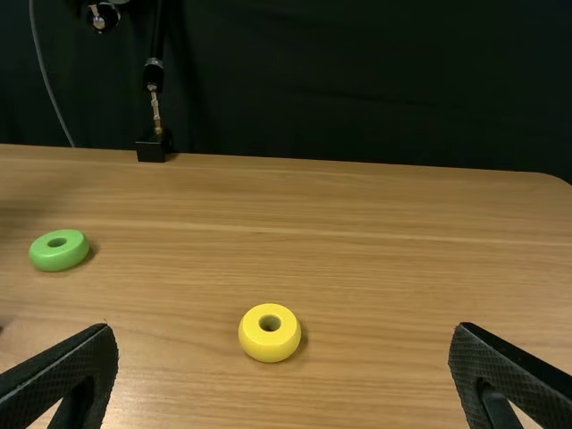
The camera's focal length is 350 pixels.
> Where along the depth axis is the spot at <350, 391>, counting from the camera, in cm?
24.8
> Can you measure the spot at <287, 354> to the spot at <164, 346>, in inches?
3.8
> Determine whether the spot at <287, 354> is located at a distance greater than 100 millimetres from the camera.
Yes.
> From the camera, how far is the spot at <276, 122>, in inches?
27.2
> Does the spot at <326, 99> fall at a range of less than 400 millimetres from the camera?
No.
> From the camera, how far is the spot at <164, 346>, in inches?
10.8
